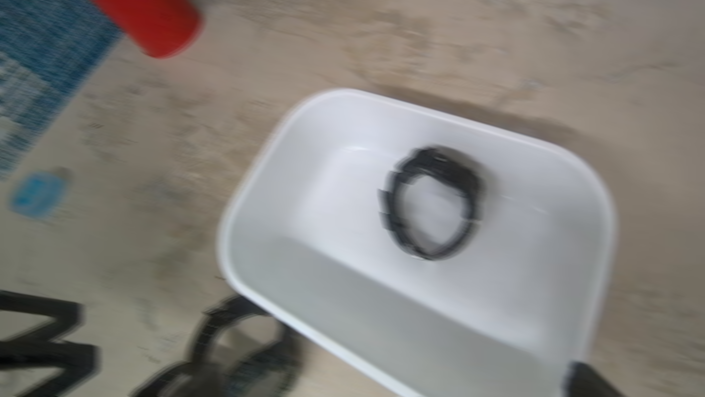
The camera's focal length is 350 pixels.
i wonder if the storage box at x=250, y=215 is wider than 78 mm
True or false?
true
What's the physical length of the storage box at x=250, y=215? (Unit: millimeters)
254 mm
